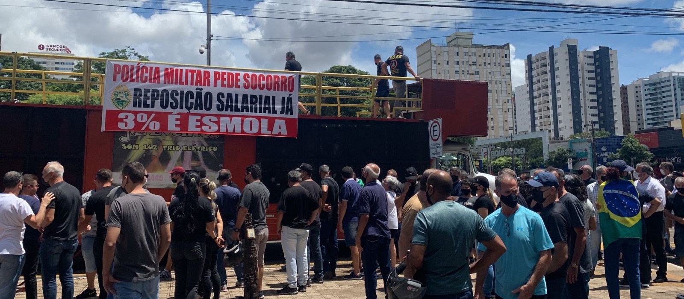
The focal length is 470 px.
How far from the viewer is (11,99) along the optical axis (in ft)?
29.3

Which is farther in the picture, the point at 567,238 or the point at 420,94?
the point at 420,94

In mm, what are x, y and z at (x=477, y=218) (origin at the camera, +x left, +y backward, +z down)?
(-1016, -3539, 514)

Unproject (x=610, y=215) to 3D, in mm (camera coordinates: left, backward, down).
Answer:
(-3495, -6160, 861)

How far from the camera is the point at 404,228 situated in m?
4.92

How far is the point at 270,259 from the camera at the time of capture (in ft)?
33.7

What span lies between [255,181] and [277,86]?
3.74 metres

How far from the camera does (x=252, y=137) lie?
9977mm

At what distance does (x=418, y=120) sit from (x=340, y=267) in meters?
3.99

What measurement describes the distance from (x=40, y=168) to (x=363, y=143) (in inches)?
250

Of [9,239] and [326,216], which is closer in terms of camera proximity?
[9,239]

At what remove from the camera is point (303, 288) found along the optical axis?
7.30m

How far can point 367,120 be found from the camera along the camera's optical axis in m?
10.7

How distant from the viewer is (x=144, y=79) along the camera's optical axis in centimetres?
938

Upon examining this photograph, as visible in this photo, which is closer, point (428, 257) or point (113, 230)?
point (428, 257)

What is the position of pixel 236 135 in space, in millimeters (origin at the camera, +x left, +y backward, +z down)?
(2203, -9844, -289)

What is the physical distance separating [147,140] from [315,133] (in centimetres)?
343

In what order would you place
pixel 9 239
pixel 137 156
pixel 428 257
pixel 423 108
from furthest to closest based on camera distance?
1. pixel 423 108
2. pixel 137 156
3. pixel 9 239
4. pixel 428 257

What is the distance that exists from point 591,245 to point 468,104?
16.9 ft

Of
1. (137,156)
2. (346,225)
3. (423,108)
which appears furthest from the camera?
(423,108)

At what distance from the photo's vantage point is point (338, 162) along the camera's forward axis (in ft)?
34.2

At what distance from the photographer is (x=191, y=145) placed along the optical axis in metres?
9.56

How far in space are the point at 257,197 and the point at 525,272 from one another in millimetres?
3889
